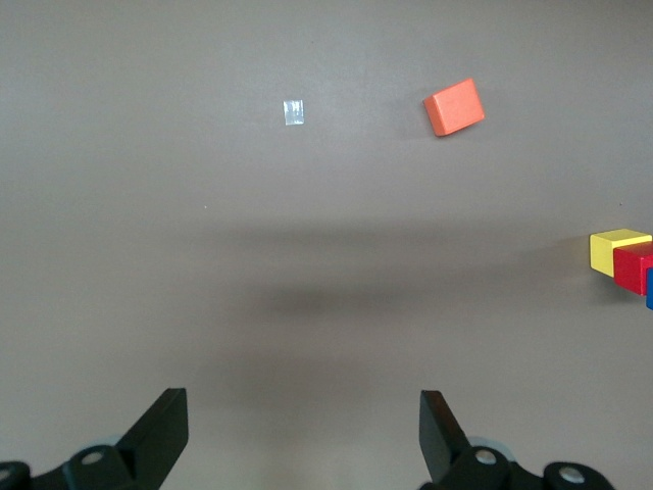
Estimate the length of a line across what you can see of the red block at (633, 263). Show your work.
Actual span ≈ 5.6 cm
Endpoints: (633, 245), (633, 291)
Span in the image = 291 - 245 = 46 px
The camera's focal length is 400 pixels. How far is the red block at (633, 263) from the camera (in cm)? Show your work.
Depth = focal length · actual span / span in the image = 400 · 5.6 / 46 = 48.7 cm
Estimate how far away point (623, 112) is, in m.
0.495
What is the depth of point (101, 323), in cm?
57.8
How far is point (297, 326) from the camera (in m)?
0.575
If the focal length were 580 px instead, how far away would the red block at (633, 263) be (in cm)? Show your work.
Depth = focal length · actual span / span in the image = 580 · 5.6 / 46 = 70.6 cm
